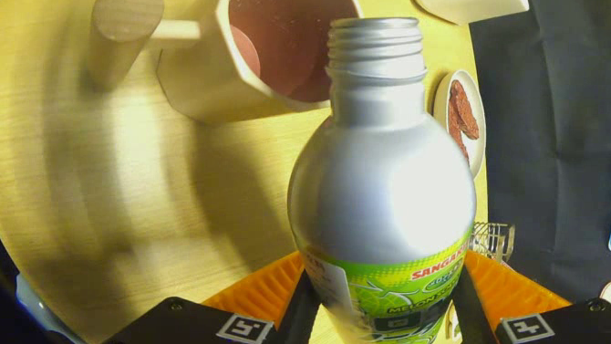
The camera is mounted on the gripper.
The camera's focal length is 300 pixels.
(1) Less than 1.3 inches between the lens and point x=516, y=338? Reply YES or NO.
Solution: NO
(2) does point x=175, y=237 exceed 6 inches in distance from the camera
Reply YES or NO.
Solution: YES
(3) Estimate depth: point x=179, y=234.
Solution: ~8.1 inches
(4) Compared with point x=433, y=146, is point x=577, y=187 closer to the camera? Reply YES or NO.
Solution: NO
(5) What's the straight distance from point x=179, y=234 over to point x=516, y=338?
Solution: ~8.3 inches
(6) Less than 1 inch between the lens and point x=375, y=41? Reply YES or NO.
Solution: NO
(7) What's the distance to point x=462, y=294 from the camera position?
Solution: ~4.1 inches
